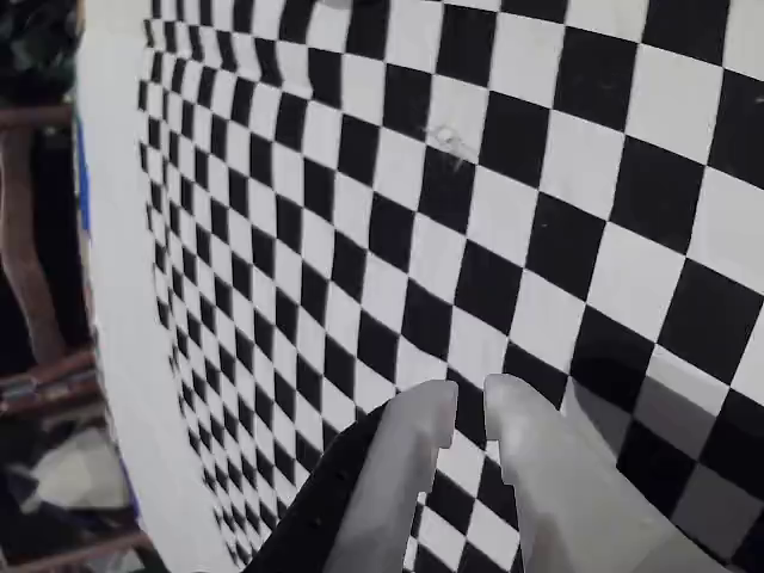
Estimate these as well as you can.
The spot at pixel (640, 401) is 0.0 in above the work surface.
